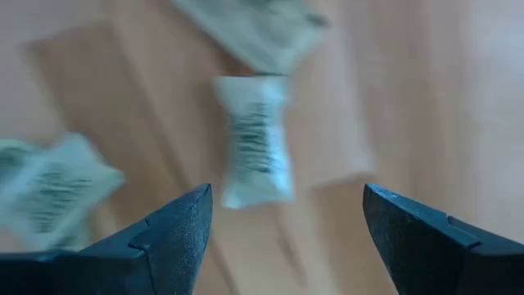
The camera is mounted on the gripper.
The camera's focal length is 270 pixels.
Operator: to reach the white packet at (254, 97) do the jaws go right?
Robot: No.
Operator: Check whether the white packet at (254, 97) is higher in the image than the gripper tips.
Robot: Yes.
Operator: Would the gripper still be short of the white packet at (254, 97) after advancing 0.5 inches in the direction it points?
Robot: Yes.
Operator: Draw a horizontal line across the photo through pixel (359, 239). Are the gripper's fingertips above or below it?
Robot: Above.
